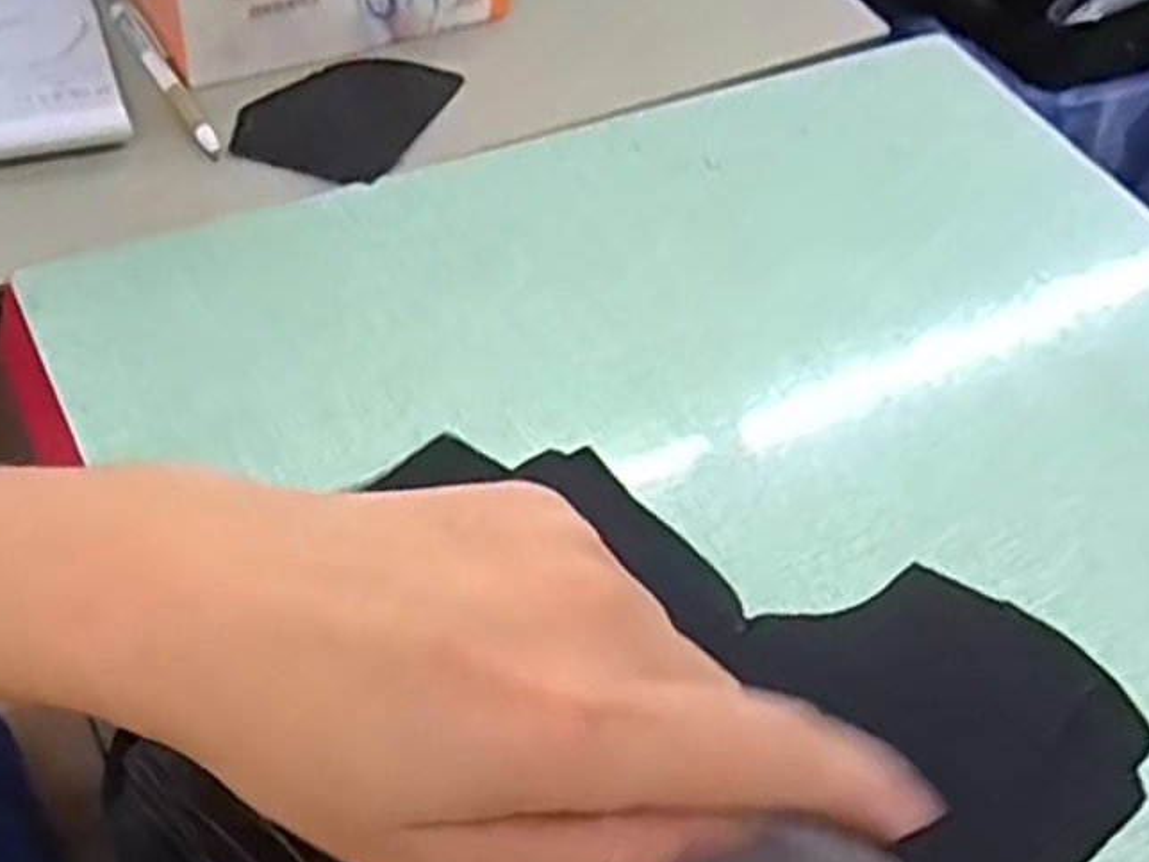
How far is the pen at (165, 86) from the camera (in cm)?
57.1
